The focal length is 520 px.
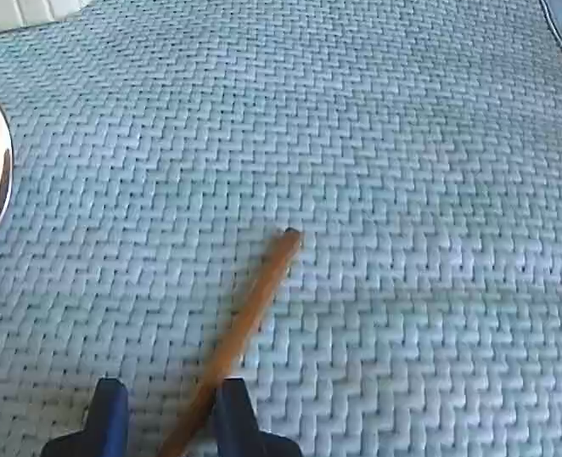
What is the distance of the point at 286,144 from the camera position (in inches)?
7.00

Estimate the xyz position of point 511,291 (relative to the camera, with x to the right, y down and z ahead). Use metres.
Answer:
(0.072, 0.018, 0.150)

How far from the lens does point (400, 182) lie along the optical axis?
0.171m

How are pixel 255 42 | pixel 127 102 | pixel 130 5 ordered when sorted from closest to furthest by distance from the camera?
pixel 127 102 < pixel 255 42 < pixel 130 5

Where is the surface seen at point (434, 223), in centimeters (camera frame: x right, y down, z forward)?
(4.9, -0.2, 16.2)

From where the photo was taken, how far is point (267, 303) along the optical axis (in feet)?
0.462

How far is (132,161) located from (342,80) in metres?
0.091

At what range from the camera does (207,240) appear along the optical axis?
0.498ft

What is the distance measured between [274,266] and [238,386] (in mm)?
41

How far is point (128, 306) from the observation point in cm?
13.7

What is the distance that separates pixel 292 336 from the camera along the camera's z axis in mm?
136

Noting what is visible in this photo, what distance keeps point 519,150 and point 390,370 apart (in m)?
0.106

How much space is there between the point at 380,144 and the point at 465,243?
0.152 ft

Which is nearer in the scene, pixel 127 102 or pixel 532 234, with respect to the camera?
pixel 532 234

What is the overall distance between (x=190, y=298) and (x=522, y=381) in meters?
0.097

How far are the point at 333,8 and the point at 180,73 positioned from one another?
8.8 cm

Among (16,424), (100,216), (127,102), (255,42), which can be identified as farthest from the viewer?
(255,42)

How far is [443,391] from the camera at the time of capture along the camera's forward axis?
129mm

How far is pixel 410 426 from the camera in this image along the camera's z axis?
12.3 cm

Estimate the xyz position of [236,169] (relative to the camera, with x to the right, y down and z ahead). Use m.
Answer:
(-0.014, -0.019, 0.169)

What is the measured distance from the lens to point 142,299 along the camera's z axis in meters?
0.139

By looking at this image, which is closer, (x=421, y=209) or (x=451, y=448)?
(x=451, y=448)
